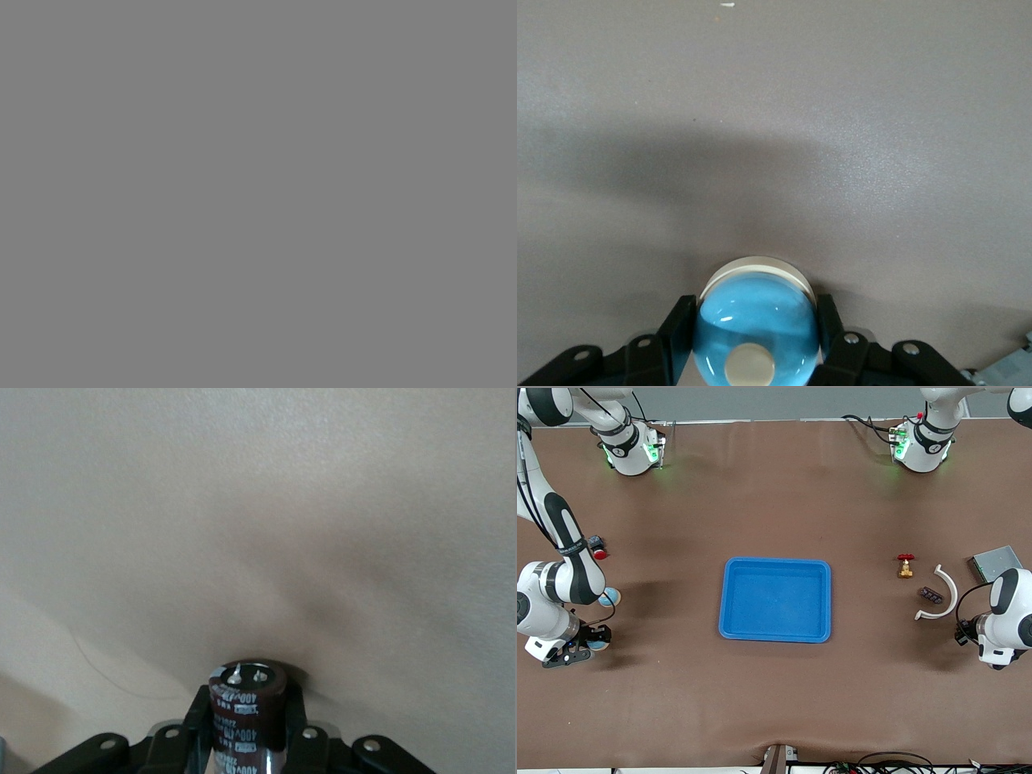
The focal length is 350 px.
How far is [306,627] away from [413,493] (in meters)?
0.07

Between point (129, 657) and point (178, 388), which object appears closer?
point (178, 388)

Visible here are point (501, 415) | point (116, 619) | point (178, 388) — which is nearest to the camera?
point (501, 415)

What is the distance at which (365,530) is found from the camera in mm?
129

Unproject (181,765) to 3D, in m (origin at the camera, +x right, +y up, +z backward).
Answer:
(-0.020, -0.050, -0.095)

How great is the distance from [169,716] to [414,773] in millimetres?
121

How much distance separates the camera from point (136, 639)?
170 millimetres

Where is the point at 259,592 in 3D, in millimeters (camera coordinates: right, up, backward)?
(1, -5, -147)

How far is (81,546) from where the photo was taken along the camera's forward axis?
0.17m

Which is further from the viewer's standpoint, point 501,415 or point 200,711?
point 200,711

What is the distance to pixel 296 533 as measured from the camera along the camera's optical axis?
5.37 inches

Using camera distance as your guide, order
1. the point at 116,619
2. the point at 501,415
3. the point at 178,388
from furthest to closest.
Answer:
the point at 116,619 → the point at 178,388 → the point at 501,415

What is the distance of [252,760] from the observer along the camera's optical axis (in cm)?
12.8

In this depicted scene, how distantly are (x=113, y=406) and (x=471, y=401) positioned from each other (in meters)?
0.13

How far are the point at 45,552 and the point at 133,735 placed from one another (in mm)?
103

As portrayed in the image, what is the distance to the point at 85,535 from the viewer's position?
0.16 m

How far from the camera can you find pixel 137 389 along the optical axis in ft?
0.46

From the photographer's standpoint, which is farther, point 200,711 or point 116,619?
point 116,619

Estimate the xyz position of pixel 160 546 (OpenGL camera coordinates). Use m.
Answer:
(-0.042, 0.015, -0.154)

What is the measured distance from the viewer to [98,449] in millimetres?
151

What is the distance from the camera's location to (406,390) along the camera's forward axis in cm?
11.5

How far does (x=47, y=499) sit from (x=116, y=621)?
6.4cm

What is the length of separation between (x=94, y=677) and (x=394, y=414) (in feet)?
0.59
